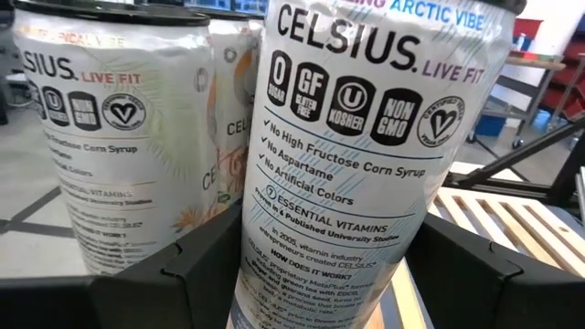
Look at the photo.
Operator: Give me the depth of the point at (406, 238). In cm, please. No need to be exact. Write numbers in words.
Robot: eight centimetres
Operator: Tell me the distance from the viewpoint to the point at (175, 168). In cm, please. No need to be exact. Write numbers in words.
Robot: ten centimetres
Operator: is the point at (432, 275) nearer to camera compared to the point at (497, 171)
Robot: yes
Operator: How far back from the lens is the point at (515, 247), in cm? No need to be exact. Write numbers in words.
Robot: twenty-eight centimetres
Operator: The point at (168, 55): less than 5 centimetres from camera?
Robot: no
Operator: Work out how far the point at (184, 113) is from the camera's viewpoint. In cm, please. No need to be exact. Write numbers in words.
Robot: ten centimetres
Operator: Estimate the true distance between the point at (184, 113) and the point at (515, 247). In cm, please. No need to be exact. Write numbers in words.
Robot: thirty-three centimetres
